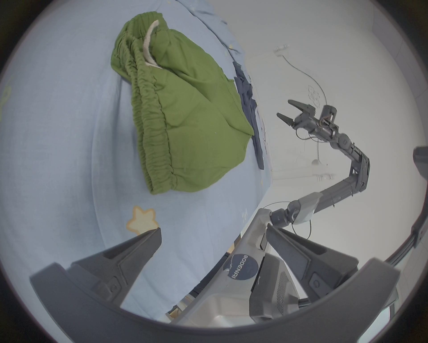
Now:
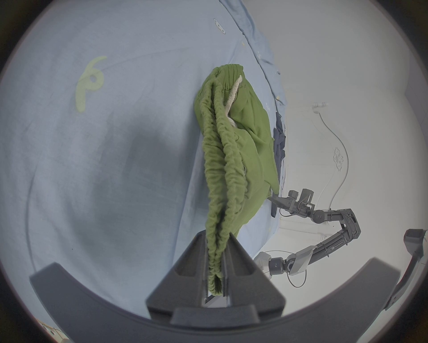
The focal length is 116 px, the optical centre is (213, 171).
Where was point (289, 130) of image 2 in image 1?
[256, 80]
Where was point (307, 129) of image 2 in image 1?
[274, 74]
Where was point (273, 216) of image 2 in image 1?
[262, 168]
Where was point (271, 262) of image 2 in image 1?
[272, 217]
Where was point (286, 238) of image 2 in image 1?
[283, 188]
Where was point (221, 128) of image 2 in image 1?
moved
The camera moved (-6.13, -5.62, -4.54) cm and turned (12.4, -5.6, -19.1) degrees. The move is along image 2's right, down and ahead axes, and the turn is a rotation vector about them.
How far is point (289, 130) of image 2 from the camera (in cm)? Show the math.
In image 1: (256, 80)
Lens distortion: too large to triangulate
Depth by eye ≈ 110.1 cm
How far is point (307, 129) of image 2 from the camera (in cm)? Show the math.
In image 1: (274, 74)
Lens distortion: too large to triangulate
Depth by eye ≈ 97.2 cm
